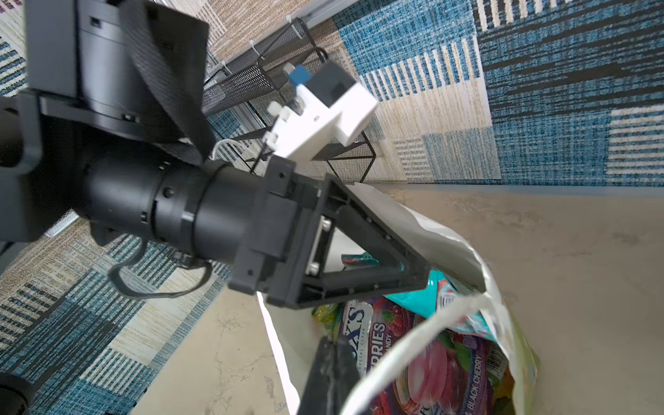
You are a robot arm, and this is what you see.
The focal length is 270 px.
Could you check if point (462, 366) is closer to the camera than 30 cm?
(a) No
(b) Yes
Answer: b
Give me the range from the camera to point (232, 398).
(a) 252.6 cm
(b) 84.6 cm
(c) 49.0 cm
(d) 146.2 cm
Answer: c
what's the gap in depth from point (247, 256) to point (507, 12)
(a) 9.7 cm
(b) 21.9 cm
(c) 32.9 cm
(d) 14.5 cm
Answer: b
What's the camera's distance to point (213, 315)?
(a) 67.9 cm
(b) 132.2 cm
Answer: a
What distance is point (570, 357) from the camera at?
(a) 14.7 cm
(b) 30.0 cm
Answer: b
Give me the depth of point (429, 413).
(a) 35.3 cm
(b) 22.8 cm
Answer: b
how far away is point (429, 413) from point (232, 398)
(a) 58.7 cm
(b) 85.8 cm
(c) 27.4 cm
(d) 40.1 cm
Answer: d
